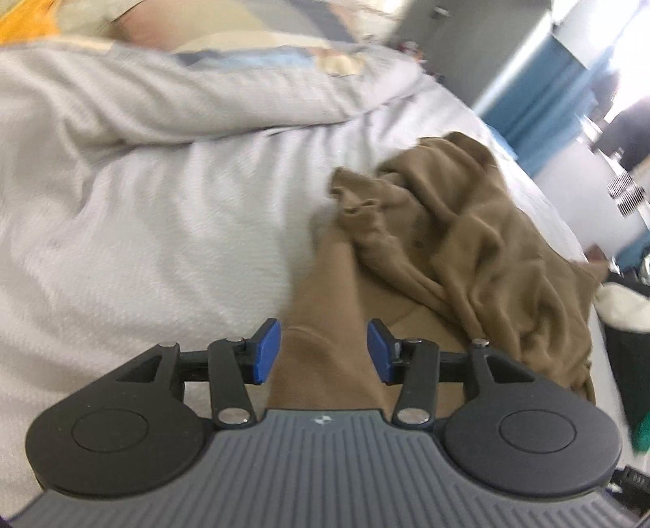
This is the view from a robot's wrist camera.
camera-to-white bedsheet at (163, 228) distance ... 26 cm
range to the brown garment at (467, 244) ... 32 cm
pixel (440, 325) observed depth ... 32 cm
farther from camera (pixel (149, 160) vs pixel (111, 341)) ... pixel (149, 160)
